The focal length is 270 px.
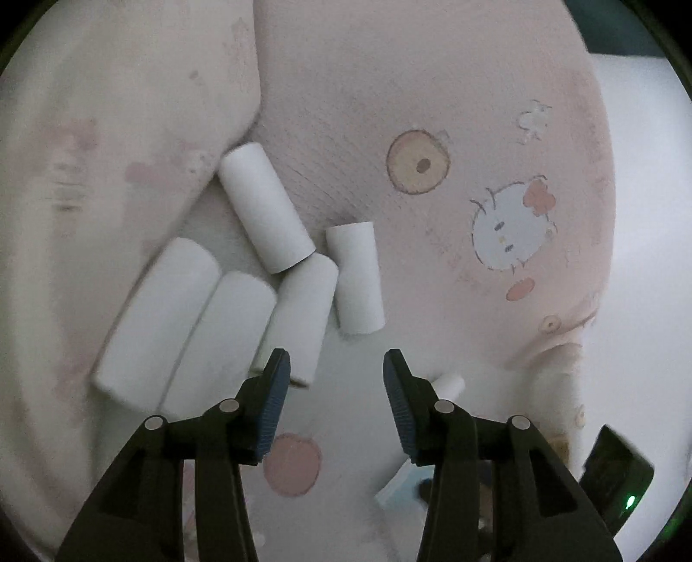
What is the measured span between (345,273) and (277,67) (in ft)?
0.598

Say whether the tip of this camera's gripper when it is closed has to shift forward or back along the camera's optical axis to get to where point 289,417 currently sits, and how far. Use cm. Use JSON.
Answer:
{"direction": "forward", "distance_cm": 5.8}

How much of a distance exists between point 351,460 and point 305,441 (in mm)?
58

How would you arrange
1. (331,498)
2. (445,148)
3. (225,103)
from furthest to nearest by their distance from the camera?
(445,148) → (331,498) → (225,103)

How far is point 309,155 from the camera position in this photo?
0.209m

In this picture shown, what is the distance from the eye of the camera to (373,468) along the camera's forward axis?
0.223m

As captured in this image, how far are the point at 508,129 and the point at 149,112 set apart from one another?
1.050 ft

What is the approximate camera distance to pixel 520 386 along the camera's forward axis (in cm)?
52.2

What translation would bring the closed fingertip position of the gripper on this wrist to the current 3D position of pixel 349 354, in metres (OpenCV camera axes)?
(0.007, 0.032, 0.124)

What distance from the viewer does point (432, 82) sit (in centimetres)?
17.8

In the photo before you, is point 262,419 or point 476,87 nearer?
point 262,419

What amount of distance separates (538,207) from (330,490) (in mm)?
414

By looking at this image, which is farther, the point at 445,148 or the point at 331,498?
the point at 445,148

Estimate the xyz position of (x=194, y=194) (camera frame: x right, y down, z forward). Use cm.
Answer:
(-9.1, -5.7, 13.9)

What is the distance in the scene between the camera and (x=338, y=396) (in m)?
0.229

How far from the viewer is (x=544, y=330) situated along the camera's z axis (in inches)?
19.32

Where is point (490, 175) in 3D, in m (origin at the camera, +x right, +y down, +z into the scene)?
(0.169, -0.126, 0.250)

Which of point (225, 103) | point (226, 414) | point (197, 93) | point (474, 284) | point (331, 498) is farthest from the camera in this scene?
point (474, 284)

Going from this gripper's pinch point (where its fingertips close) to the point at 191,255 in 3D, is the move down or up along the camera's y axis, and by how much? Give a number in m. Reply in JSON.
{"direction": "up", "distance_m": 0.052}

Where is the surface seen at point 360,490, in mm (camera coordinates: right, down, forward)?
(18, 198, 202)

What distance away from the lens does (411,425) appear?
7.7cm

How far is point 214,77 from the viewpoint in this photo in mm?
101

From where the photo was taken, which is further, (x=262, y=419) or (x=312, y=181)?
(x=312, y=181)

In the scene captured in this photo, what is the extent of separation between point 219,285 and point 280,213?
0.074m

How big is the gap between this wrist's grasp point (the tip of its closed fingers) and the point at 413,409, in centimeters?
5.6

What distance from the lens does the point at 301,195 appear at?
230 millimetres

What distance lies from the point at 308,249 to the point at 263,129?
104mm
